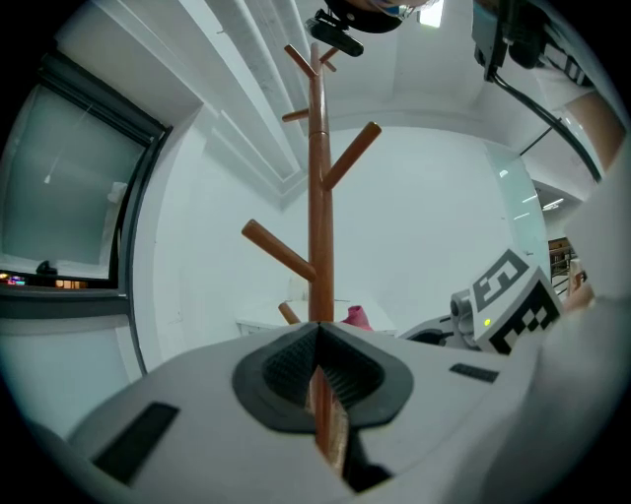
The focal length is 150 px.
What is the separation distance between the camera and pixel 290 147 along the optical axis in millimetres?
1050

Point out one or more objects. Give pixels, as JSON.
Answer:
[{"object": "pole", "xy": [316, 196]}]

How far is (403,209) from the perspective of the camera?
108.0 centimetres

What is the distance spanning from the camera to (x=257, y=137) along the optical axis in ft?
2.722

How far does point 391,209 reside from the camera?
43.66 inches

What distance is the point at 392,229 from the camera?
1088 mm

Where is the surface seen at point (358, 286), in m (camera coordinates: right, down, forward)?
(0.316, 0.281, 1.114)

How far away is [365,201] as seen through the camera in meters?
1.179

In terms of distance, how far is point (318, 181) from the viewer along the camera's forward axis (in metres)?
0.130

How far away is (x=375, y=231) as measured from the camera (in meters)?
1.127
